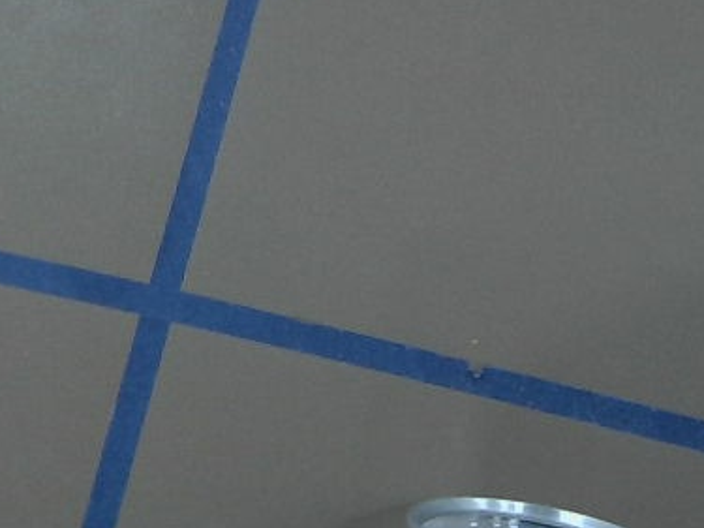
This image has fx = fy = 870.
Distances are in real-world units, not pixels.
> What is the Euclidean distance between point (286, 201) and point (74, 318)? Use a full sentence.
distance from point (286, 201) to point (74, 318) is roughly 7.6 cm
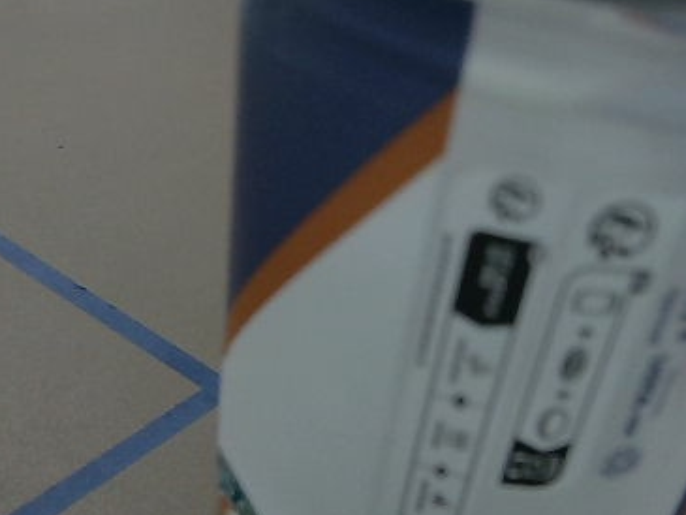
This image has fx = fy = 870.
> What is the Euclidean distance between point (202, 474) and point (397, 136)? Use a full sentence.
distance from point (202, 474) to point (397, 136) is roughly 23.4 cm
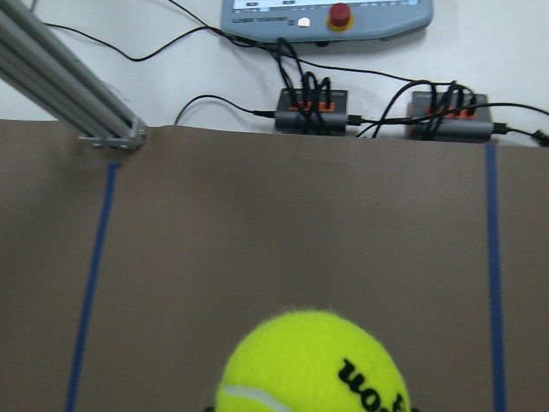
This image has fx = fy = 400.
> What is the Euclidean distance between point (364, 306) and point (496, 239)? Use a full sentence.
distance from point (364, 306) to point (496, 239) is roughly 14.1 cm
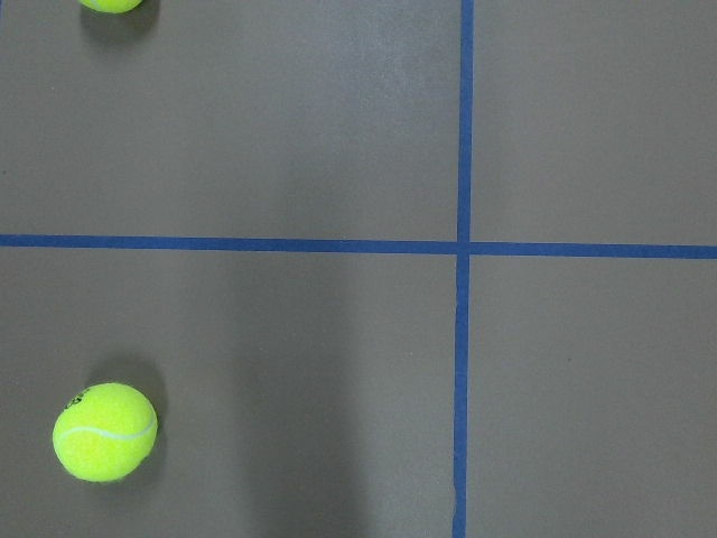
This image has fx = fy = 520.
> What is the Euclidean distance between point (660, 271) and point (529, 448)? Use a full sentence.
distance from point (660, 271) to point (529, 448) is roughly 17.0 cm
